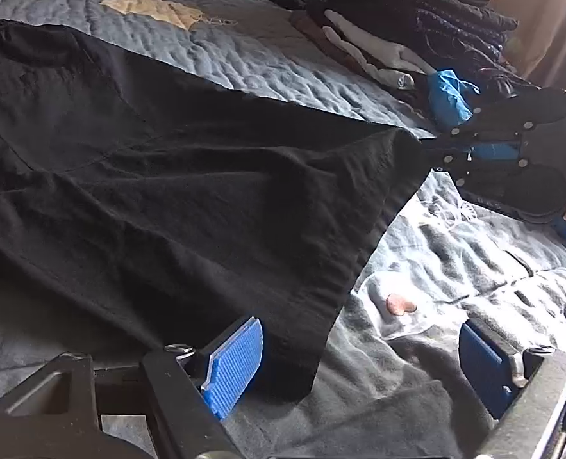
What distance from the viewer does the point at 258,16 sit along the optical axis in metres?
0.96

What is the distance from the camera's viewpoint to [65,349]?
0.733 ft

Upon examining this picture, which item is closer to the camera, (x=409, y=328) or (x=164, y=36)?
(x=409, y=328)

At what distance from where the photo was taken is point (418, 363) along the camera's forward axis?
28.6 cm

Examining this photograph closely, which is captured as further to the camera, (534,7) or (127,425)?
(534,7)

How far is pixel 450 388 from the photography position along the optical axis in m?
0.27

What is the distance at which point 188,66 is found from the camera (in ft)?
1.98

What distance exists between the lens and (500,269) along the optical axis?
41.5 centimetres

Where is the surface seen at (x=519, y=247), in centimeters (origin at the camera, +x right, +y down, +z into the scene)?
(24.5, 2.0, 45.8)

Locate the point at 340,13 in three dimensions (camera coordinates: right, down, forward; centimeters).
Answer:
(10.7, -44.7, 91.6)

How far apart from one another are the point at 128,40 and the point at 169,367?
63.3 cm

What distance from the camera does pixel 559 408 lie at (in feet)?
0.23

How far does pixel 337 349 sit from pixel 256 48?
0.59 m

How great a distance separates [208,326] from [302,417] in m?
0.07

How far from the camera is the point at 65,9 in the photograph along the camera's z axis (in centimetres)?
66.4

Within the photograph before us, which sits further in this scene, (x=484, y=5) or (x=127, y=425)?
(x=484, y=5)

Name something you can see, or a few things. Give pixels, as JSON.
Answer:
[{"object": "shorts", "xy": [124, 146]}]

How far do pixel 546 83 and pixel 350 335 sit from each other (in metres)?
1.43
